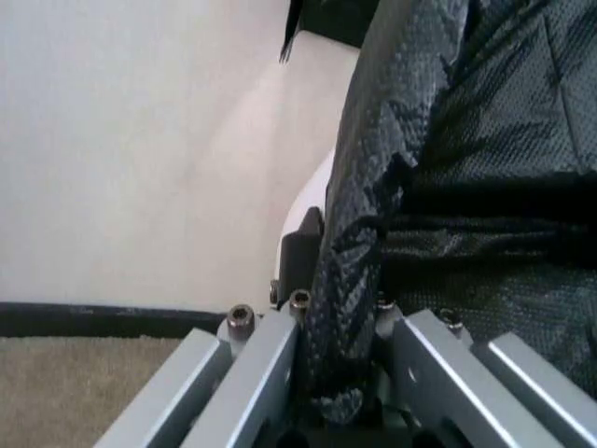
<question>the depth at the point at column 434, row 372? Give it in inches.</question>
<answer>around 2.9 in</answer>
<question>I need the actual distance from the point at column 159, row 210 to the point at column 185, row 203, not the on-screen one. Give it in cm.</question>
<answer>around 3.6 cm</answer>
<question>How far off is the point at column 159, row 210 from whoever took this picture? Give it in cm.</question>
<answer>around 40.5 cm</answer>
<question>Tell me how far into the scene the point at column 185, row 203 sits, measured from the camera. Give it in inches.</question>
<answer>around 16.0 in</answer>
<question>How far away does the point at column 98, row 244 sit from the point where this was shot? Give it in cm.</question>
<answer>around 41.9 cm</answer>
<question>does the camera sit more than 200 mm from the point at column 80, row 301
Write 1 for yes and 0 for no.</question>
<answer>1</answer>
